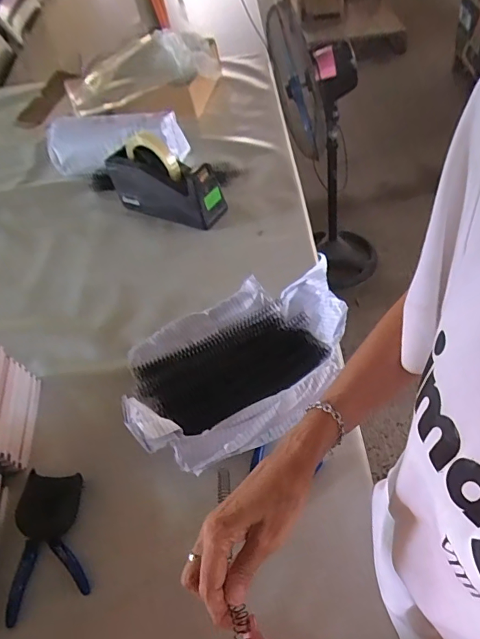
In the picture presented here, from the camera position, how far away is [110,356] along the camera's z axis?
701 millimetres

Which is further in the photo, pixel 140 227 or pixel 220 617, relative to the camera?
pixel 140 227

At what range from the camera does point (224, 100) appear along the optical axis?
45.89 inches

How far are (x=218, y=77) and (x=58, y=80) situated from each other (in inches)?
15.92

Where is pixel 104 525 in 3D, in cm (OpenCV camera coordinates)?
(-15.5, 24.3, 49.8)

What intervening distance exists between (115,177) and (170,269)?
0.209 meters

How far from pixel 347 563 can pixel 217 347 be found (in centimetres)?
35.6

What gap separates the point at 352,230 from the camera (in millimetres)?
1926

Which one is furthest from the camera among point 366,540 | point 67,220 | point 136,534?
point 67,220

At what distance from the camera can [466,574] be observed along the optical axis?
0.714 ft

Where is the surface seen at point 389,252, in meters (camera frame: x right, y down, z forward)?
(0.610, -0.242, 1.787)

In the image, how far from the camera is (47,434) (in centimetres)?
60.1

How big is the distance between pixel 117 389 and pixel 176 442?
0.527 feet

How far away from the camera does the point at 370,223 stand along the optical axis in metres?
1.954

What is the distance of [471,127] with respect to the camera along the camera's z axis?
26.1 centimetres

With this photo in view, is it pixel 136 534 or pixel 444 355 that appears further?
pixel 136 534

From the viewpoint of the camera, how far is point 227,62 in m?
1.281

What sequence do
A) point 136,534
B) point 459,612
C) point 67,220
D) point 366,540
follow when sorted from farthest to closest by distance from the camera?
point 67,220 → point 136,534 → point 366,540 → point 459,612

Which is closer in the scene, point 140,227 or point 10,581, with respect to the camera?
point 10,581

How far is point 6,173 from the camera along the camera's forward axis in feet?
3.624

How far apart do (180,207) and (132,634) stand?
0.679 meters

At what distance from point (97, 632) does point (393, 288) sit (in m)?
1.545

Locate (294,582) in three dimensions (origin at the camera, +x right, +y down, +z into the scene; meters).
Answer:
(0.056, 0.282, 0.411)
